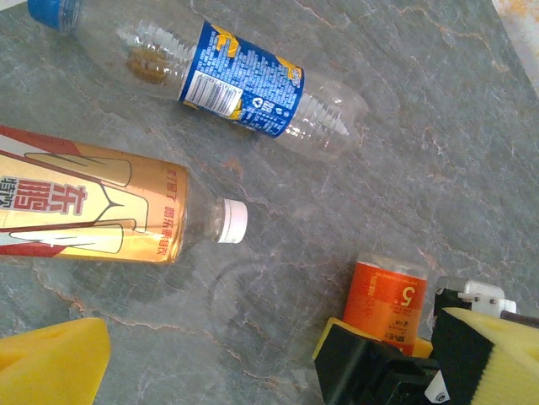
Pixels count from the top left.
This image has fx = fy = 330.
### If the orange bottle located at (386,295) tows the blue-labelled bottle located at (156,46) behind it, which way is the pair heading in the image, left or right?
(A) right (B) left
A

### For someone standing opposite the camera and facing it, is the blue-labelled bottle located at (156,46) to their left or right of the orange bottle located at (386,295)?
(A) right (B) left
A

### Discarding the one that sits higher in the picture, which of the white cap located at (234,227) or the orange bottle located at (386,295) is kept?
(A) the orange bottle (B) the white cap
A

